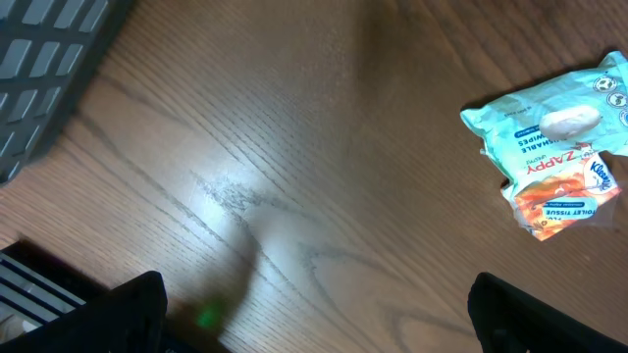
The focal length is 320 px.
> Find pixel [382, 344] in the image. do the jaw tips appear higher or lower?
higher
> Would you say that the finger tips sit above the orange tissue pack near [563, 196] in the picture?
no
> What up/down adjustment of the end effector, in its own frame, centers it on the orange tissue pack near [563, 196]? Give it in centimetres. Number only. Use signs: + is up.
-5.6
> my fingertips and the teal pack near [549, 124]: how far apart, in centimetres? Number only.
24.3
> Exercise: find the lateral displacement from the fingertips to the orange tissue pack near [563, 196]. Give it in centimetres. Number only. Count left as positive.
-20.2
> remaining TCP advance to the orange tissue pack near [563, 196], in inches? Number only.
6.1
